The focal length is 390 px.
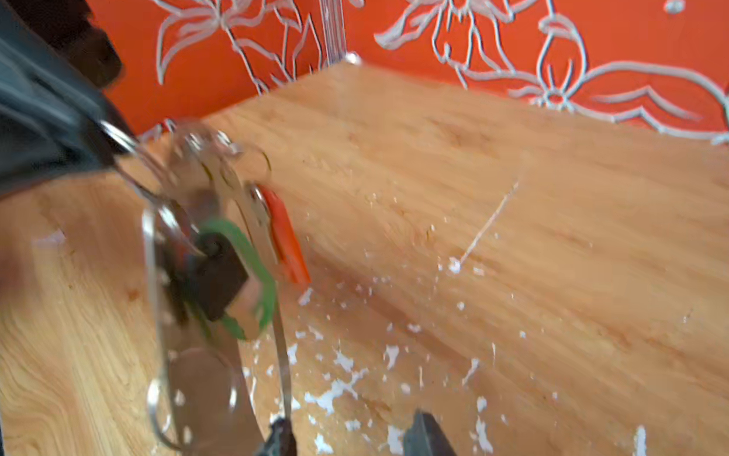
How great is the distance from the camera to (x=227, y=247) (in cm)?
11.1

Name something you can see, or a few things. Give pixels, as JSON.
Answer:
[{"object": "green-tagged key", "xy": [261, 269]}, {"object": "hoop", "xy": [204, 405]}, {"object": "orange-red-tagged key", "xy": [286, 235]}]

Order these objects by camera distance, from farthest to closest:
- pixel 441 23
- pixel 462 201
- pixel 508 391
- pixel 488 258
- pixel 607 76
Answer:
pixel 441 23, pixel 607 76, pixel 462 201, pixel 488 258, pixel 508 391

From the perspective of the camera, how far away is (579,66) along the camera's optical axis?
1.911 feet

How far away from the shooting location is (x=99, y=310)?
0.37 m

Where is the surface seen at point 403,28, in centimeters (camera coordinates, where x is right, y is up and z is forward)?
(7.7, 37.2, 77.5)

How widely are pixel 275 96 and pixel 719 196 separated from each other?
687mm

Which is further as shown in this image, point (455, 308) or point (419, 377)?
point (455, 308)

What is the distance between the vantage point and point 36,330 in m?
0.36

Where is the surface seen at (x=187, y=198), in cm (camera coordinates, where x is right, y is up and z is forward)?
(-4.9, 0.8, 10.7)

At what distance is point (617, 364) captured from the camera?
0.28m

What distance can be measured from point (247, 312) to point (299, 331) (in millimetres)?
219

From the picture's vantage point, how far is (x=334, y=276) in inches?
14.86

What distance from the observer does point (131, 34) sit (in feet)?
2.10

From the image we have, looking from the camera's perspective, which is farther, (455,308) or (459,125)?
(459,125)

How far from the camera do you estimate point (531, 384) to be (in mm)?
279

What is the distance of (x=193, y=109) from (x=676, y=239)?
30.21 inches

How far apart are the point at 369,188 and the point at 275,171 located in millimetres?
146
